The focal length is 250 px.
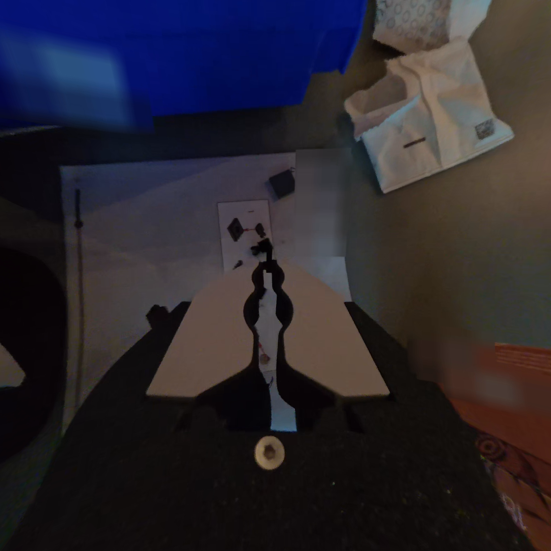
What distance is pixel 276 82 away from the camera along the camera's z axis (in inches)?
6.07

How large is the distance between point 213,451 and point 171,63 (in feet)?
0.56

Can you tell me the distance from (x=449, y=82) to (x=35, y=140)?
0.29 m

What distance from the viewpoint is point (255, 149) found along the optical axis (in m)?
0.18

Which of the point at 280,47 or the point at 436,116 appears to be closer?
the point at 280,47

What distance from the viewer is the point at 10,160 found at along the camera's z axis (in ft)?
0.52

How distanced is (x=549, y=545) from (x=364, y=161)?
0.20 metres

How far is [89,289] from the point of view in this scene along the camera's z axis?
15.2 centimetres

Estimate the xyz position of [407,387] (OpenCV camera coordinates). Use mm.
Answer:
(34, 30, 65)

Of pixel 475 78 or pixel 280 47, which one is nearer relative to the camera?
pixel 280 47

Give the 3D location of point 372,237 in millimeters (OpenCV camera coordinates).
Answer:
(68, -26, 178)

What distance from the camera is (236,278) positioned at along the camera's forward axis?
0.11m

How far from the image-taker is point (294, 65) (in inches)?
5.67

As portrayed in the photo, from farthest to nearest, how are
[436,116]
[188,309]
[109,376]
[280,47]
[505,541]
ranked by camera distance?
[436,116]
[280,47]
[188,309]
[109,376]
[505,541]

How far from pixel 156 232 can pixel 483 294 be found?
23.0cm

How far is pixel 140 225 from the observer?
0.16 metres

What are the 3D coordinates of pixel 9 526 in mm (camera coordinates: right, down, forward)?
(-144, 136, 128)

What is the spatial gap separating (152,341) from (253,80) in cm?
15.6

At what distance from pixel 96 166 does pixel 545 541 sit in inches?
10.30

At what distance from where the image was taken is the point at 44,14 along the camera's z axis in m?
0.10

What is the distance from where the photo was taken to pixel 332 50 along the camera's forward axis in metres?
0.14

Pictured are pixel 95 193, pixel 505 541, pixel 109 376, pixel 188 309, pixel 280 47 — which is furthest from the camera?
pixel 95 193

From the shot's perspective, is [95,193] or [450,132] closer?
[95,193]
